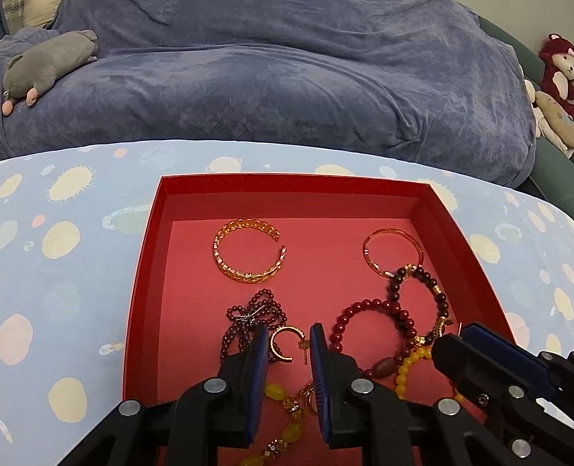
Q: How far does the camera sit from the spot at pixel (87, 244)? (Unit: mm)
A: roughly 210 mm
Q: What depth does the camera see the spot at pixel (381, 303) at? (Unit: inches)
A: roughly 7.9 in
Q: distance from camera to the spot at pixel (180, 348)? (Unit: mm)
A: roughly 165 mm
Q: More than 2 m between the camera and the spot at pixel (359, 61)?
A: no
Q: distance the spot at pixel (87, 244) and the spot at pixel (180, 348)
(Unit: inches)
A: roughly 5.4 in
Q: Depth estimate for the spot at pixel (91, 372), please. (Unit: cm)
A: roughly 14.1 cm
